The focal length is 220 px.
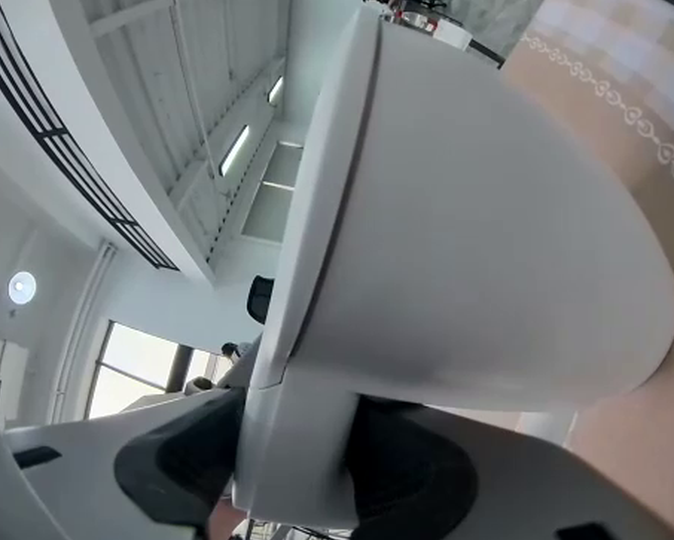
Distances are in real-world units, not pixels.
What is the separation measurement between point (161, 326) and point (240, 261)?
1.951 metres

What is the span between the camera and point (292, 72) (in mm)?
4290

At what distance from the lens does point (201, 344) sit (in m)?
3.381

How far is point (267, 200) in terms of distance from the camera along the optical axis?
464.8cm

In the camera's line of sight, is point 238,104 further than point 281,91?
No

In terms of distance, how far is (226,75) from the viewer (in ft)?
8.434

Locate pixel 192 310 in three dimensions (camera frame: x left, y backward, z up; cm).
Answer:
(258.0, -347.1, -72.6)

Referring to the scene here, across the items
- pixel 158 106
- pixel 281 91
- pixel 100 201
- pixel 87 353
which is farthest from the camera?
pixel 281 91

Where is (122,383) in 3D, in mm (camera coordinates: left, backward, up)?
(3913, -2723, -2149)

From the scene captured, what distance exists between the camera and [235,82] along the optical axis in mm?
2920

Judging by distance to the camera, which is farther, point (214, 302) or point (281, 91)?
point (281, 91)

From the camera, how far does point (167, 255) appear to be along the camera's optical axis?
9.080ft

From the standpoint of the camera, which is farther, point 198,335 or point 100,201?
point 198,335

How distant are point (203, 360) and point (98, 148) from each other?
3696 millimetres

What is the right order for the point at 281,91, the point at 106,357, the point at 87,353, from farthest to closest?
the point at 281,91
the point at 106,357
the point at 87,353

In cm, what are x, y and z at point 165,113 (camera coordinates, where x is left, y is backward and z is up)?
(171.3, -166.9, 170.8)

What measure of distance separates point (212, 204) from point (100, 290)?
113.29 inches

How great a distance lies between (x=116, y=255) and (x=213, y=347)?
278.5 centimetres

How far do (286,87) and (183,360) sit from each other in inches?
261.19

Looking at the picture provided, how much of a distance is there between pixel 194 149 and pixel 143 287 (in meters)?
2.759

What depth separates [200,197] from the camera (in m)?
2.925

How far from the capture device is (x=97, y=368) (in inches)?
101.51

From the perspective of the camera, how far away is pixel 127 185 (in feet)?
4.662
